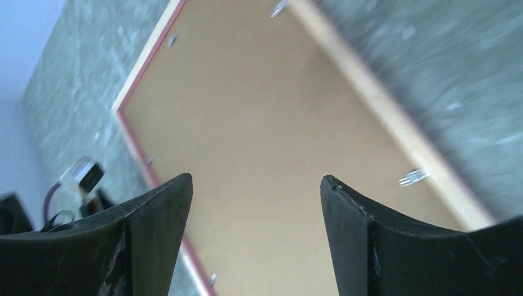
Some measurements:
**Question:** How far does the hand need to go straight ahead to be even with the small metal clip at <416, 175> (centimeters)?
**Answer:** 4.2 centimeters

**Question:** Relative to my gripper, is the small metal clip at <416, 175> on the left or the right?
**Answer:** right

